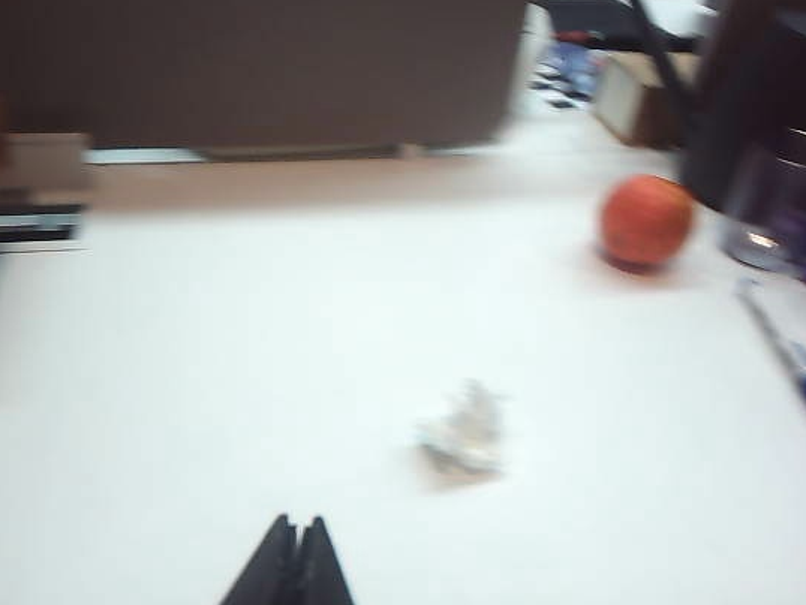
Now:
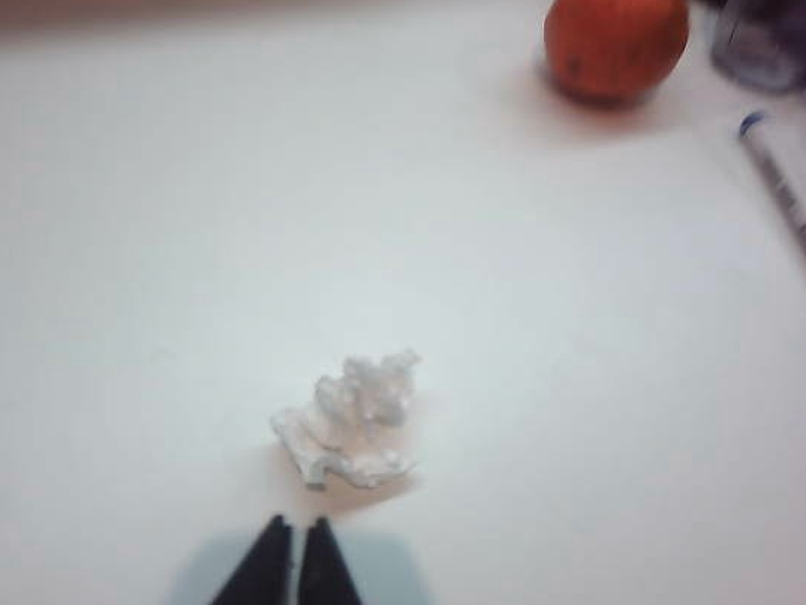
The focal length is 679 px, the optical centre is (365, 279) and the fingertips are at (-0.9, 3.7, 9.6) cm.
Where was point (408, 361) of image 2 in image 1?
[504, 397]
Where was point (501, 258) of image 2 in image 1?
[565, 352]
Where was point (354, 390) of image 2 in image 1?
[474, 397]
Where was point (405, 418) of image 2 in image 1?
[499, 436]
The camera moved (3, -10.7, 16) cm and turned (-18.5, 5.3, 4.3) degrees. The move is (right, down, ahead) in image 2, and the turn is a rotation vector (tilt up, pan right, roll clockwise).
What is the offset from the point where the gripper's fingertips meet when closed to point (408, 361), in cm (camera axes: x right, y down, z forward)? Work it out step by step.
In image 1: (504, 397)
Lens distortion: small
Corrected for the turn = (504, 397) rotated by (18.5, -5.3, -4.3) degrees = (439, 167)
Disparity in y = 167 - 361 = -194 px
Pixels from centre = 167 - 279 = -112 px
Depth = (focal length * move down - pixels from centre * move ahead) / disparity = (679 * (-10.7) - (-112) * 16) / (-194) = (-7265.3 - (-1792)) / (-194) = -5473.3 / (-194) = 28.2 cm
Right of the camera = (x - centre x) * depth / focal length = (408 - 365) * 28.2 / 679 = 1.8 cm
Down from the camera = (y - centre y) * depth / focal length = (361 - 279) * 28.2 / 679 = 3.4 cm
Offset = (right, down, depth) - fingertips = (1.8, 3.4, 28.2) - (-0.9, 3.7, 9.6) = (2.7, -0.3, 18.6) cm
Would the fingertips close on that exact spot? no
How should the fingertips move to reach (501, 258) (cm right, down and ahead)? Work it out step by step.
In image 1: (565, 352)
Lens distortion: small
Corrected for the turn = (565, 352) rotated by (18.5, -5.3, -4.3) degrees = (498, 118)
Disparity in y = 118 - 258 = -140 px
Pixels from centre = 118 - 279 = -161 px
Depth = (focal length * move down - pixels from centre * move ahead) / disparity = (679 * (-10.7) - (-161) * 16) / (-140) = (-7265.3 - (-2576)) / (-140) = -4689.3 / (-140) = 33.5 cm
Right of the camera = (x - centre x) * depth / focal length = (501 - 365) * 33.5 / 679 = 6.7 cm
Down from the camera = (y - centre y) * depth / focal length = (258 - 279) * 33.5 / 679 = -1.0 cm
Offset = (right, down, depth) - fingertips = (6.7, -1.0, 33.5) - (-0.9, 3.7, 9.6) = (7.6, -4.7, 23.9) cm
Would the fingertips close on that exact spot? no
